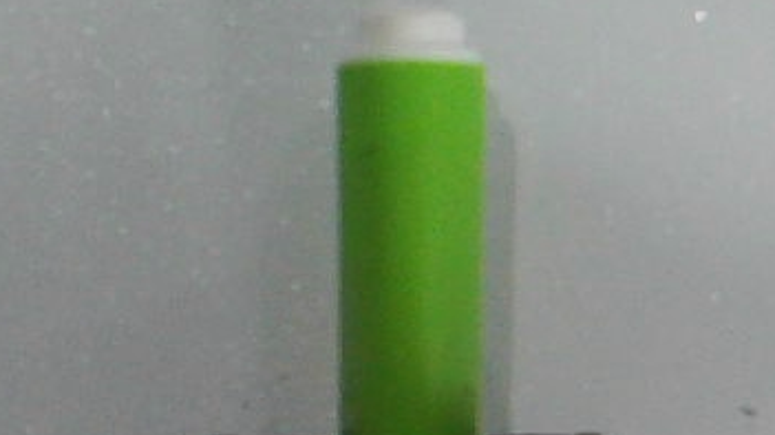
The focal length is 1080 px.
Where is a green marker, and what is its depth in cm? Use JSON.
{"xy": [413, 85], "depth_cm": 10.0}
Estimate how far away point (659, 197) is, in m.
0.123
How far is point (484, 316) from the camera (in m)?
0.125
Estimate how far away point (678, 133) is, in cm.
12.3
